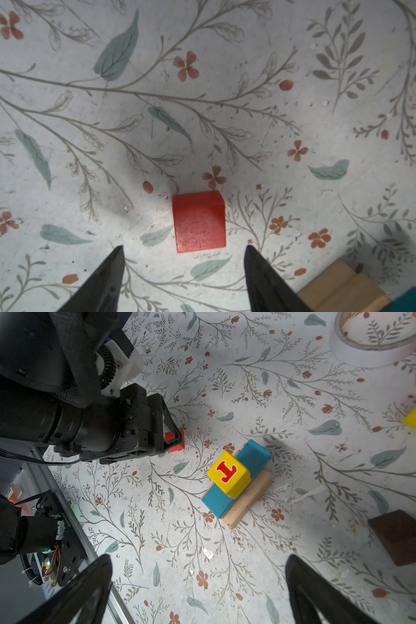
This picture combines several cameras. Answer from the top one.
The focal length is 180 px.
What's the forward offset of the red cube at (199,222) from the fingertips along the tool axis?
The red cube at (199,222): 1.3 cm.

